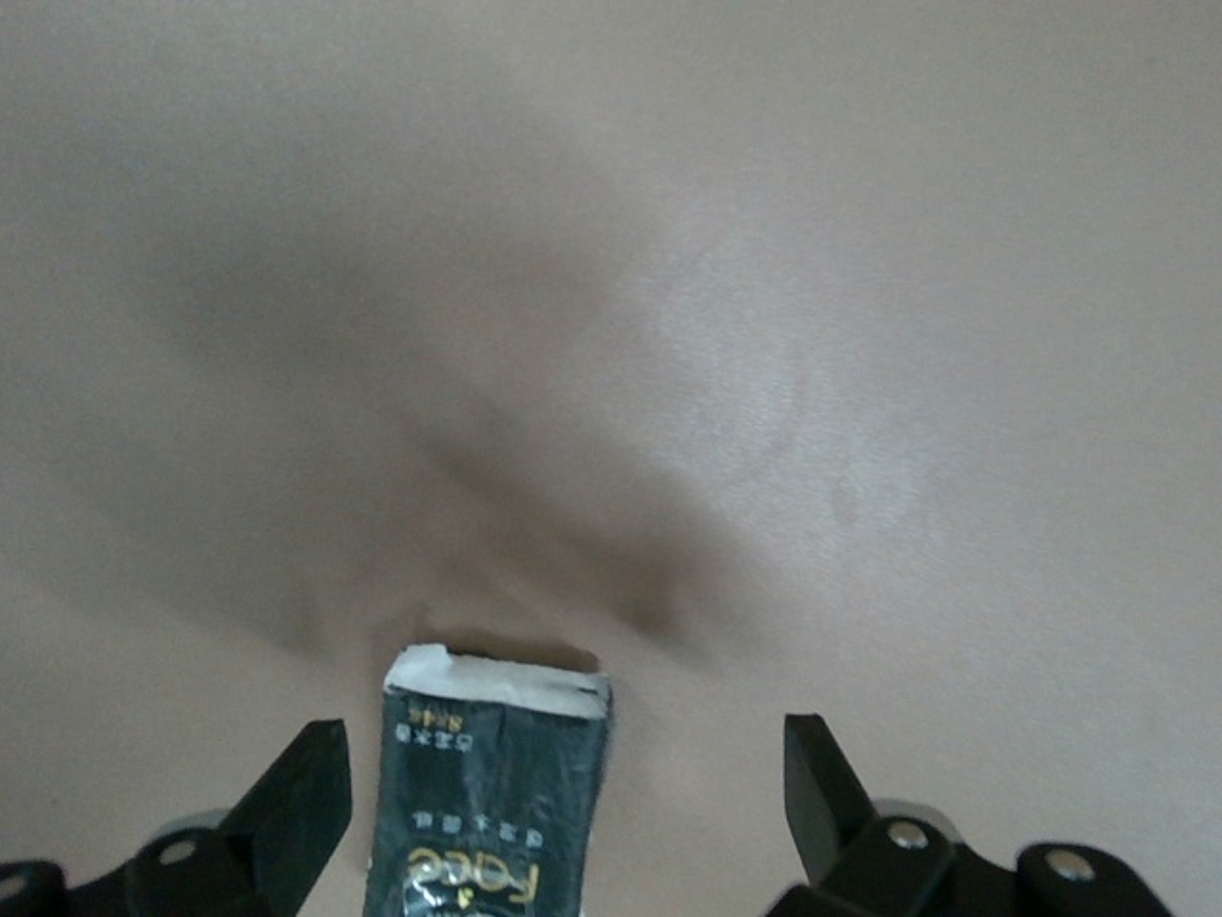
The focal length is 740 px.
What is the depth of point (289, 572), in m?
0.18
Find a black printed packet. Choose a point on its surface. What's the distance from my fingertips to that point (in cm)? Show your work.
Where the fingertips would meet: pixel (567, 730), depth ≈ 16.4 cm
Black printed packet: pixel (493, 746), depth ≈ 15.8 cm
Ahead = object depth − fingertip depth = 15.8 − 16.4 = -0.6 cm
Right of the fingertips ≈ -1.5 cm
Down from the fingertips ≈ 0.1 cm
Straight-line distance = √(ahead² + right² + down²) = √((-0.6)² + (-1.5)² + 0.1²) = 1.6 cm
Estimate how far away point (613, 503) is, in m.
0.18
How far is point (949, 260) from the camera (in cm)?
17.0
